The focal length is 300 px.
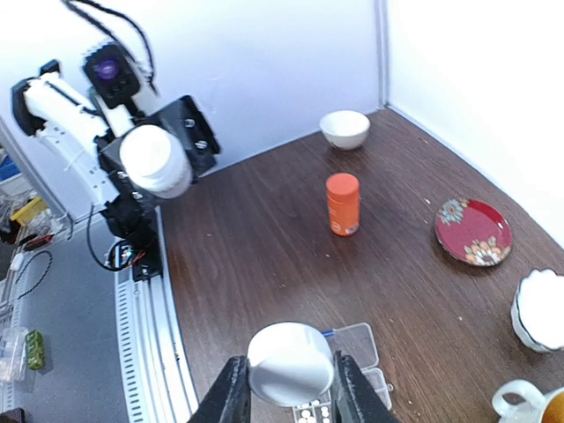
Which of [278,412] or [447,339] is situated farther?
[447,339]

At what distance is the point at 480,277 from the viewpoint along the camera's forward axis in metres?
0.424

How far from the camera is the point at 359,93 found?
84.3 cm

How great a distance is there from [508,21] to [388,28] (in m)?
0.387

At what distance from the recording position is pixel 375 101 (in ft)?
2.903

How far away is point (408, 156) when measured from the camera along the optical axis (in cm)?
66.4

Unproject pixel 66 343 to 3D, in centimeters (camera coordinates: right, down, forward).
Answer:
(-45.0, 27.5, 45.4)

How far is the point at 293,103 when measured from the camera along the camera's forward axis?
782 millimetres

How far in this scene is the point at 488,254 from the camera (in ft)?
1.440

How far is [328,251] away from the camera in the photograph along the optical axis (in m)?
0.524

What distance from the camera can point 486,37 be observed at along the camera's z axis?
1.448ft

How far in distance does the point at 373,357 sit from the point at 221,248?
34.2 centimetres

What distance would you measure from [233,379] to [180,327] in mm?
452

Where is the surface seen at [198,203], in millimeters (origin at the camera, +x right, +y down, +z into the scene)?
(-202, -14, 673)

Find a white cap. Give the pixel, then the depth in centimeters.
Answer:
(291,363), 8.3 centimeters

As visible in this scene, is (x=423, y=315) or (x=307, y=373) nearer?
(x=307, y=373)

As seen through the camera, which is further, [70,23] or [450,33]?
[450,33]

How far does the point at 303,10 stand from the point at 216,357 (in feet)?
2.496
